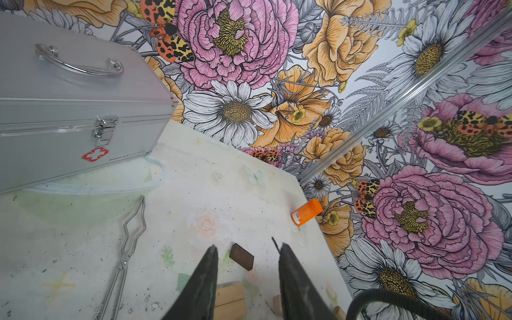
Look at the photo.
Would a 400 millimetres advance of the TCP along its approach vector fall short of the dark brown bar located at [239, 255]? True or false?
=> false
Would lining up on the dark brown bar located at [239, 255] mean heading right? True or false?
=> false
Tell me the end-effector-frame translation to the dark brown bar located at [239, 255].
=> left by 21 millimetres, down by 293 millimetres, forward by 213 millimetres
